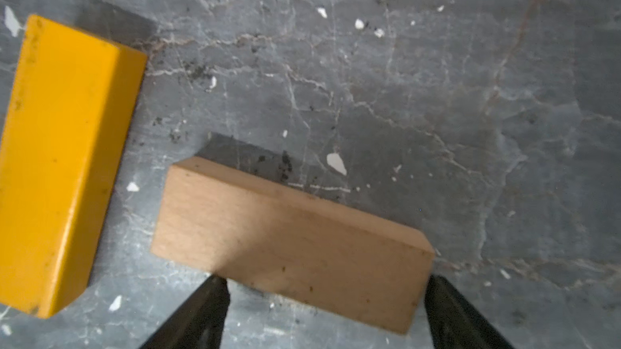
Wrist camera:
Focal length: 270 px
Query: Please say whether the tan block seen at (290,248) lies to the right of the robot's hand.
Result: nope
Query: Which side of the fingers is the orange-yellow block seen at (57,165) on, and how far over?
Result: 89 millimetres left
Query: What vertical offset, in the gripper frame, lies between the tan block seen at (290,248) and the gripper's approach axis?
Result: 18 millimetres up
Query: For the hand to aim right at the orange-yellow block seen at (57,165), up or down according to its camera?
Result: up
